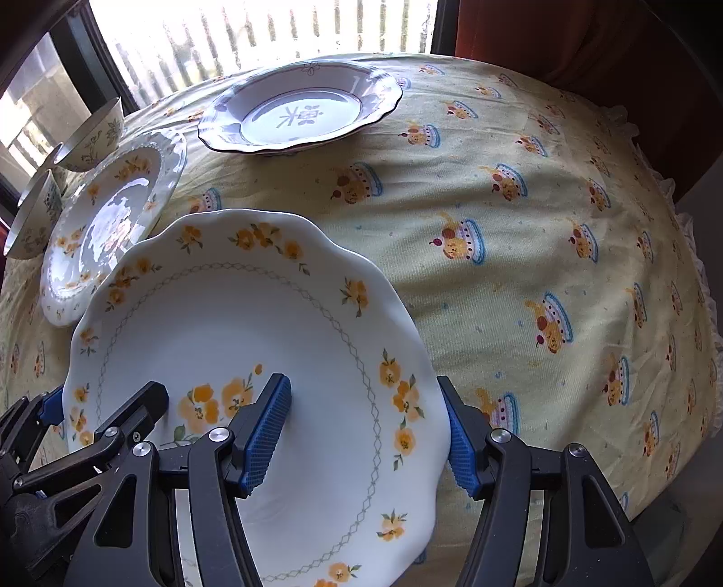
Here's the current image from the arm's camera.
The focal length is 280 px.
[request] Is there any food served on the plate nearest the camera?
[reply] No, that plate is empty.
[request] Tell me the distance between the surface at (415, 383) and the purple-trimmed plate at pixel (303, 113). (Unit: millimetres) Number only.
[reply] 246
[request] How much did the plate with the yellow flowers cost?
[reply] Can't tell from the photo.
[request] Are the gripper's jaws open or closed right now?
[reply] The gripper on the right is open, with its blue-padded jaws apart around the edge of a plate.
